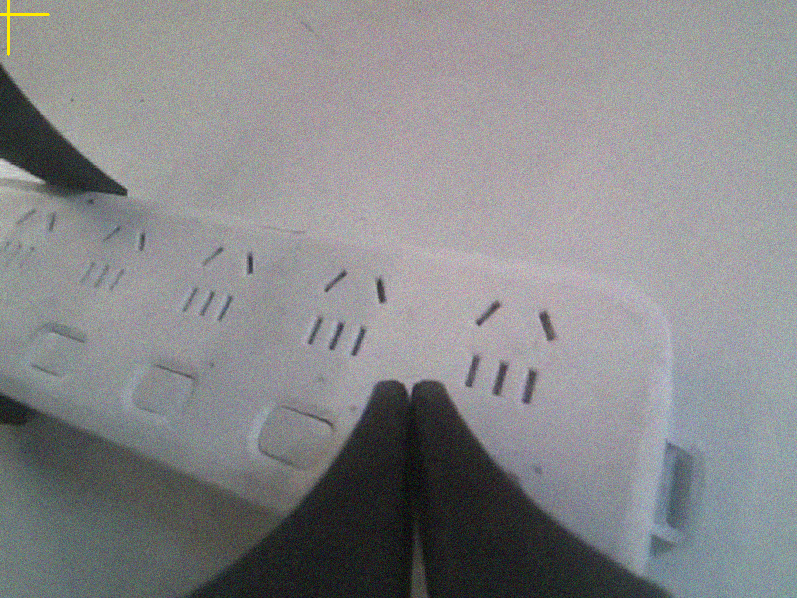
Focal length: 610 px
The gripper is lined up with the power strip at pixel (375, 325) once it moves 4 millimetres left and 14 millimetres up.
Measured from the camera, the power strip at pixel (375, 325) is 134 millimetres away.
